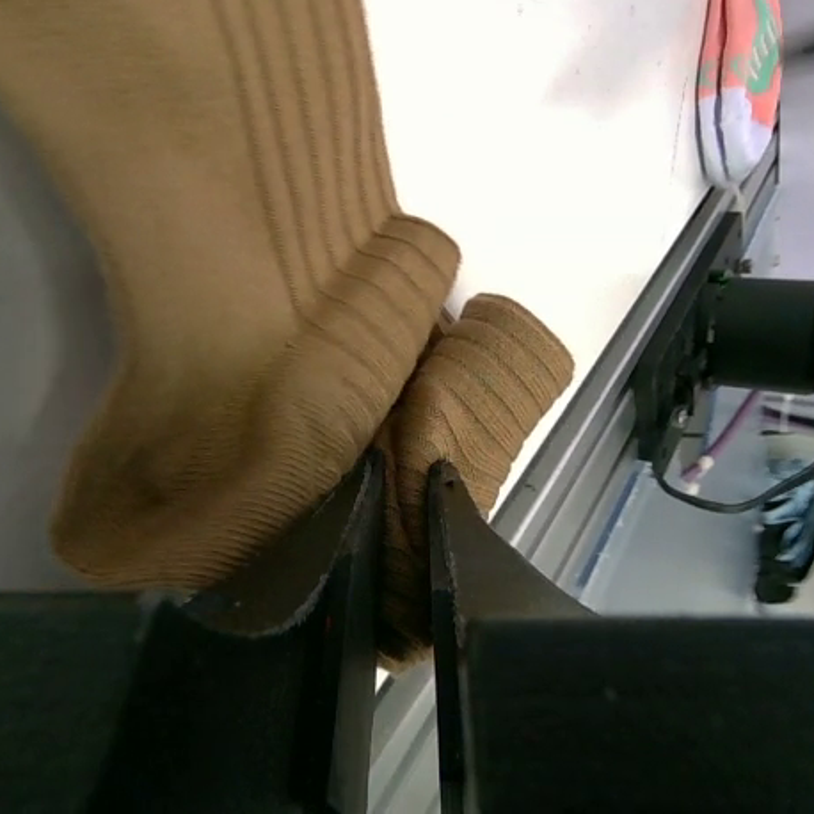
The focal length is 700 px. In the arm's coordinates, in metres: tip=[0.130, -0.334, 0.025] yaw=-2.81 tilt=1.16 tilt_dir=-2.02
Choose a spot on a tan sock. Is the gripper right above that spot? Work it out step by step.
Tan sock: at (196, 102)
Spot straight below the gripper: (345, 462)
Offset right in the picture ≈ -0.047 m
Offset up in the picture ≈ 0.067 m
Picture right, in the arm's axes = (cos(yaw), sin(yaw)) = (cos(-2.81), sin(-2.81)) = (-0.946, -0.326)
Picture up, in the arm's axes = (-sin(yaw), cos(yaw)) = (0.326, -0.946)
Move = offset right × picture right + offset up × picture up = -0.047 × (-0.946, -0.326) + 0.067 × (0.326, -0.946) = (0.066, -0.048) m
New position = tip + move = (0.130, -0.334) + (0.066, -0.048) = (0.196, -0.382) m
Length of the move = √(0.066² + (-0.048)²) = 0.082 m
Lined up (within 0.02 m)? 0.082 ≥ 0.02, so no
